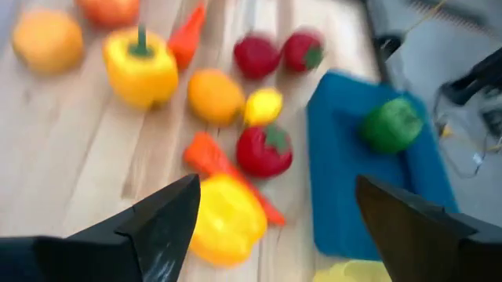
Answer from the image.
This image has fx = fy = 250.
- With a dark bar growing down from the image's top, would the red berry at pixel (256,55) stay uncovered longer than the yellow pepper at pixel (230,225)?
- no
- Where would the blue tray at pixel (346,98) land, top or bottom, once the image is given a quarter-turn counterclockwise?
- top
